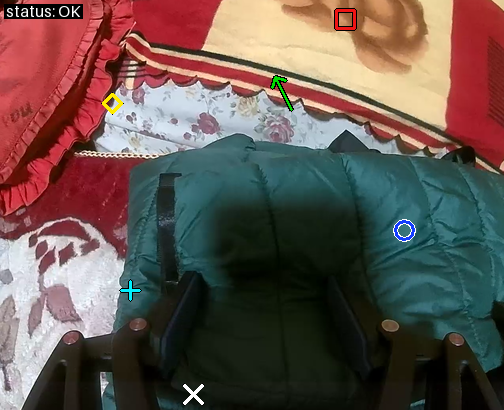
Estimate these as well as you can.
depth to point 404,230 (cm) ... 11
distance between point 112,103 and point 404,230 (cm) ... 31
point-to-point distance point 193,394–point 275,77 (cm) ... 25
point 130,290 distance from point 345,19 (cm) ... 29
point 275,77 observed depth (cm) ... 21
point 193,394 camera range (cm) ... 7
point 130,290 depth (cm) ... 11
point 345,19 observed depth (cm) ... 19
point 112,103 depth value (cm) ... 25
